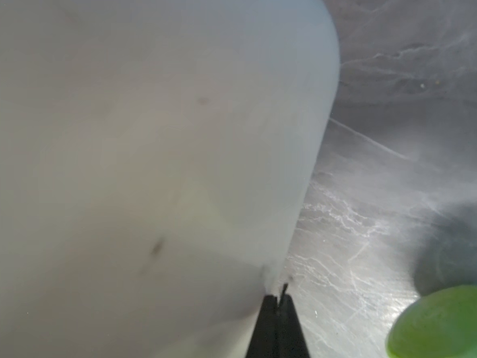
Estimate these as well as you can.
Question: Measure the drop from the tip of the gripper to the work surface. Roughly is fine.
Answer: 71 millimetres

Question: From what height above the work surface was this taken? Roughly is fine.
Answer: 135 millimetres

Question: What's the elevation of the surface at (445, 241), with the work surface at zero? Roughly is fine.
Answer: 0 millimetres

